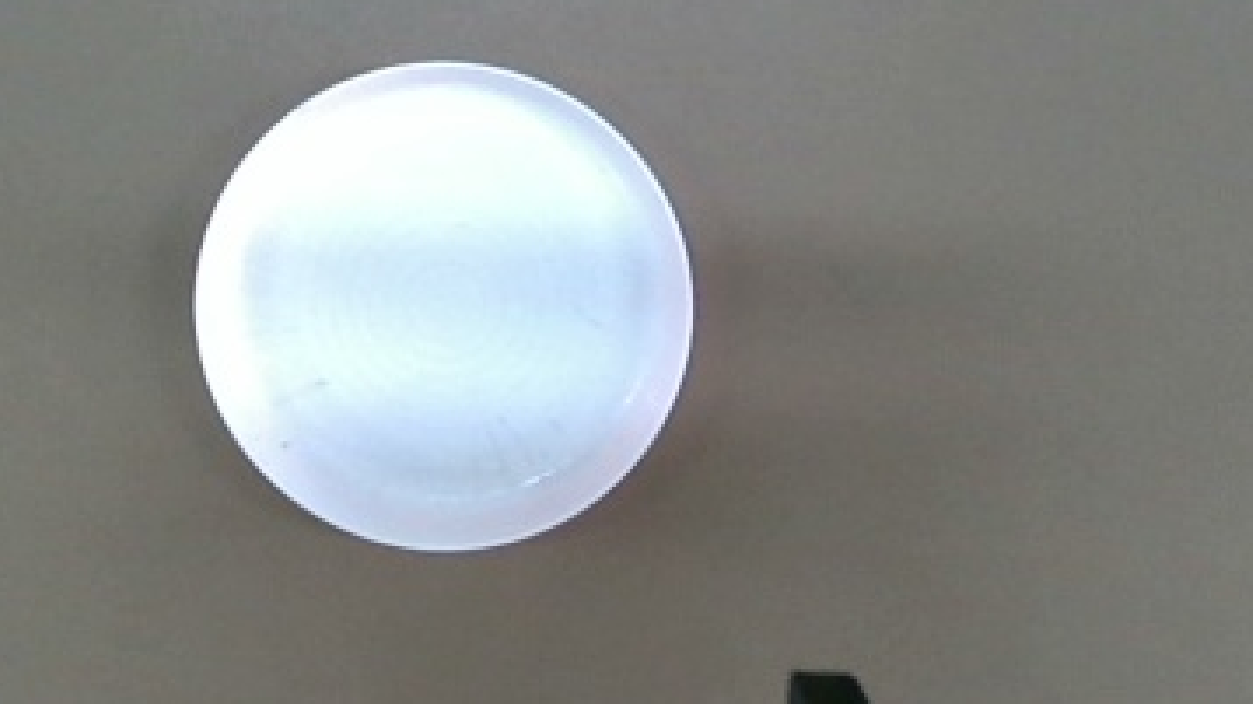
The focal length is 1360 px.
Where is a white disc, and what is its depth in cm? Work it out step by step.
Location: (439, 278)
Opposite edges: (197, 306), (691, 306)
Apparent size = 691 - 197 = 494 px
Actual size ~ 18.4 cm
Depth = focal length * actual size / apparent size = 1360 * 18.4 / 494 = 50.7 cm
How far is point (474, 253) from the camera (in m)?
0.515
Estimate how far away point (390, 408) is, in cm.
52.3
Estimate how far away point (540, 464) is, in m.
0.522
